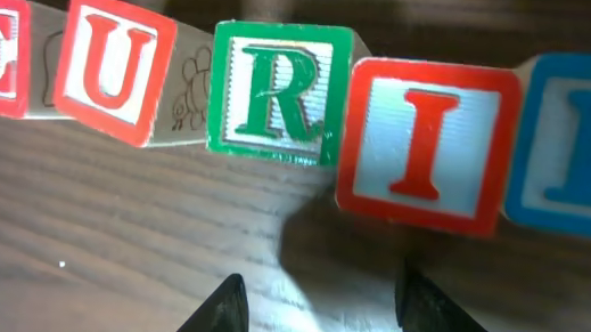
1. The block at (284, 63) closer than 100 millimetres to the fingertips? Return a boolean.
true
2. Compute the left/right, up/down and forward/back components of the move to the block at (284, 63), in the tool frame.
left by 6 millimetres / up by 59 millimetres / forward by 6 millimetres
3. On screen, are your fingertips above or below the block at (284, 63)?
below
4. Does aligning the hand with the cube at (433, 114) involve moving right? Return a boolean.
true
